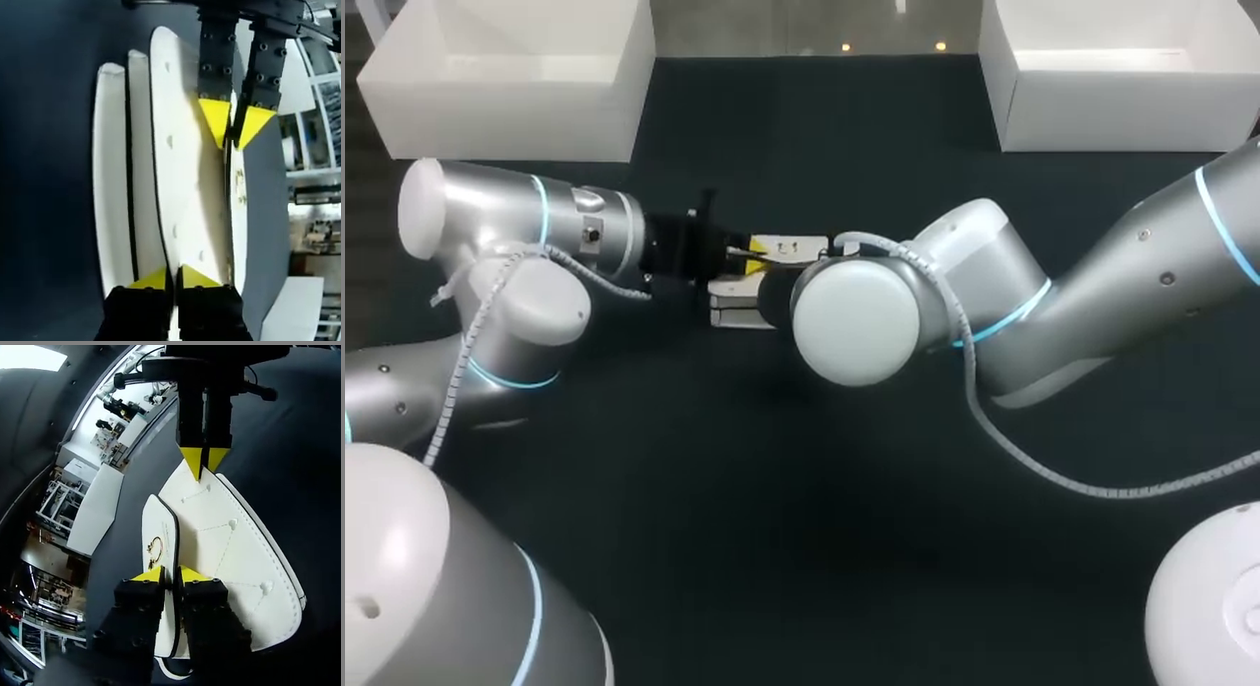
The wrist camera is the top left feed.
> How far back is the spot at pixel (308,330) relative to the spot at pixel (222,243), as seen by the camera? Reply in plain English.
The gap is 6.1 inches.
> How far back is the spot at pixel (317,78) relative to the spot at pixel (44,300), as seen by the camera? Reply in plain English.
The gap is 77.7 inches.
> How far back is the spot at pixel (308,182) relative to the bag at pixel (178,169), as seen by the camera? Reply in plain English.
The gap is 85.7 inches.
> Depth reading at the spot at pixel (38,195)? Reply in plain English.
Maybe 4.1 inches.
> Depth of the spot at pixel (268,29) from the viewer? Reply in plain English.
Maybe 3.7 inches.
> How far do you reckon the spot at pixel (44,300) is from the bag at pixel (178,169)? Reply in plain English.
approx 4.5 inches
